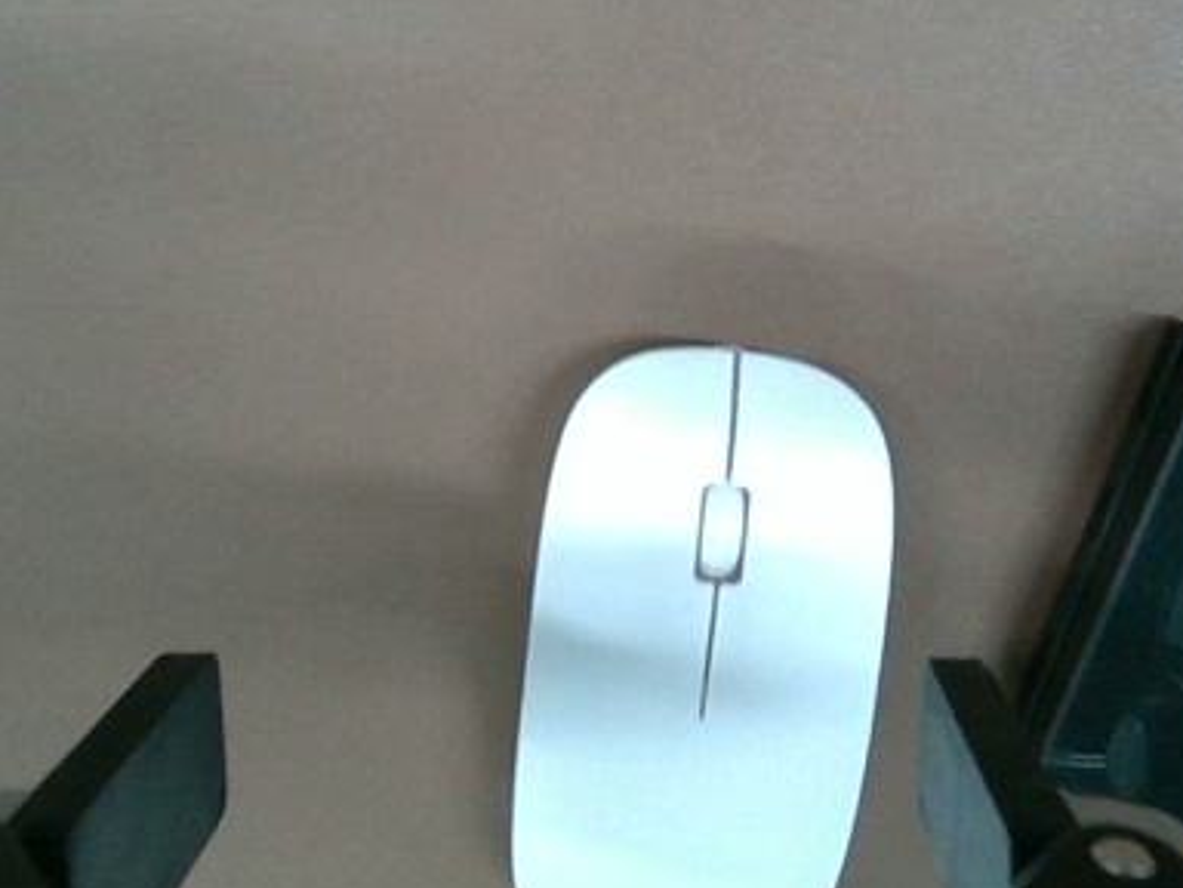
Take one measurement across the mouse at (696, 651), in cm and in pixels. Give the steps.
Physical span ≈ 5.4 cm
Opposite edges: (531, 634), (880, 672)
Apparent span = √((880 - 531)² + (672 - 634)²) = 351 px
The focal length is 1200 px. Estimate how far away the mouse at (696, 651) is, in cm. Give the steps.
Distance from the camera = focal length · physical span / apparent span = 1200 · 5.4 / 351 = 18.5 cm
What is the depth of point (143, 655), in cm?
20.7
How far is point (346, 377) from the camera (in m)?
0.200
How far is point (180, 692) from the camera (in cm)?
13.9
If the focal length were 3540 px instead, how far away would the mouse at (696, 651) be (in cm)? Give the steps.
Distance from the camera = focal length · physical span / apparent span = 3540 · 5.4 / 351 = 54.5 cm
